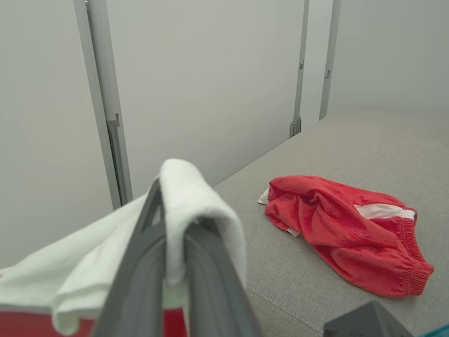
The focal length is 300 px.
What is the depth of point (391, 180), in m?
0.621
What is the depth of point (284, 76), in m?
1.376
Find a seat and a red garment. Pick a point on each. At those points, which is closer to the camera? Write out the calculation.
Seat: at (405, 161), depth ≈ 70.3 cm
Red garment: at (343, 230), depth ≈ 41.0 cm
Compare the depths: 41.0 < 70.3
Closer: red garment
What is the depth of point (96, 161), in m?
0.751
